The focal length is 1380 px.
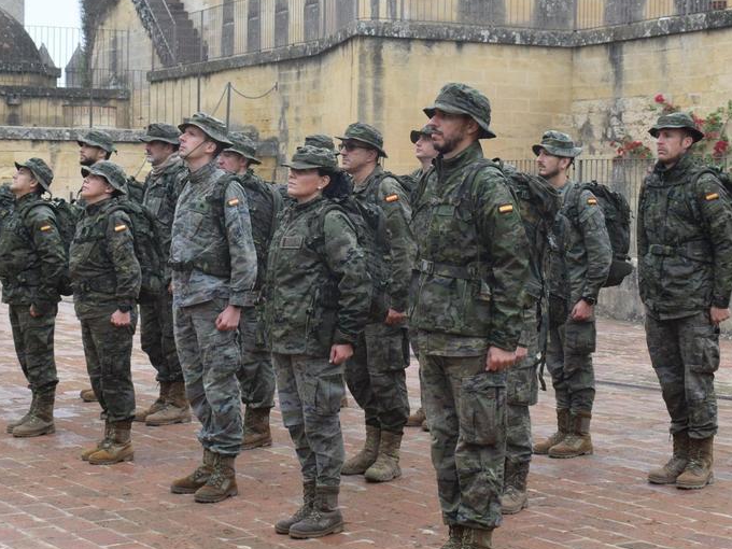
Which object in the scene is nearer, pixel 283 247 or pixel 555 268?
pixel 283 247

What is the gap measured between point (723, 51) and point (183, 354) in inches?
515

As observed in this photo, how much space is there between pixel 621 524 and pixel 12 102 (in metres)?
23.5

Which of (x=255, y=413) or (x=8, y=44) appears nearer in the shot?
(x=255, y=413)

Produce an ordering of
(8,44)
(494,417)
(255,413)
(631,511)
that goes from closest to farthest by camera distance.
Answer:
(494,417)
(631,511)
(255,413)
(8,44)

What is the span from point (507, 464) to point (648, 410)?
3.70m

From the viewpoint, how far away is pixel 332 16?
75.0 feet

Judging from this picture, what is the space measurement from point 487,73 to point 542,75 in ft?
3.08

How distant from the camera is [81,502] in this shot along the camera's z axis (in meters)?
7.39

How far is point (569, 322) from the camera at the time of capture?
8652 mm

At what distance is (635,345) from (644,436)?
18.3ft

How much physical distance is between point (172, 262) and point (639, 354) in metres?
7.61

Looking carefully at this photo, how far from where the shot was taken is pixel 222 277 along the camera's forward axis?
24.9ft

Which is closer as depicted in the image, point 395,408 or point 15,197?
point 395,408

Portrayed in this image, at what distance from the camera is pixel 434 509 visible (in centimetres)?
728

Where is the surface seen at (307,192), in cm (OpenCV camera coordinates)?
(-30, -42, 698)

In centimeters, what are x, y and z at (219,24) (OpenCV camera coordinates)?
(-306, -521, 2855)

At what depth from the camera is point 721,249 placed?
7.73 m

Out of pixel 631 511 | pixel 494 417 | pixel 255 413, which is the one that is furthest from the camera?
pixel 255 413

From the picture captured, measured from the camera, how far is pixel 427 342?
6.08m

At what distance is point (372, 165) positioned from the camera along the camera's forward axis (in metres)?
8.02

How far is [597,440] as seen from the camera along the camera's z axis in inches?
367

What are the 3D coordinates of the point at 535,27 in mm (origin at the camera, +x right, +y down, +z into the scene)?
(2665, -3885, 21670)
